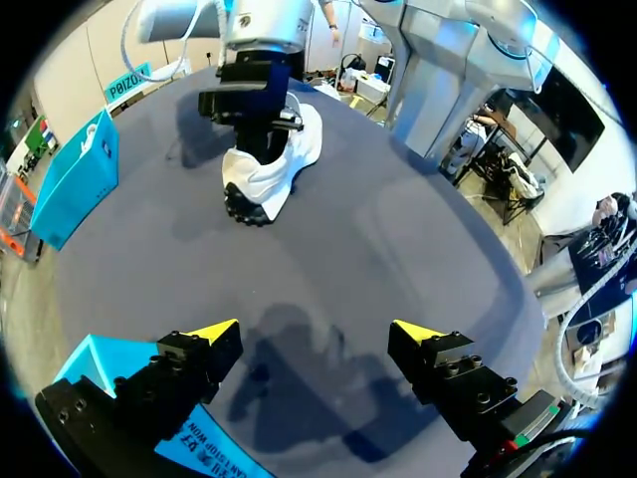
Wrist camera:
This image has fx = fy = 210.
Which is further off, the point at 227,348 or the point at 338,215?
The point at 338,215
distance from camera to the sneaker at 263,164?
261 millimeters
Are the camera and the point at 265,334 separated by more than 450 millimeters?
No
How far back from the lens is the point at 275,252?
301 millimeters
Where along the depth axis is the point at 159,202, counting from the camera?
318 millimeters
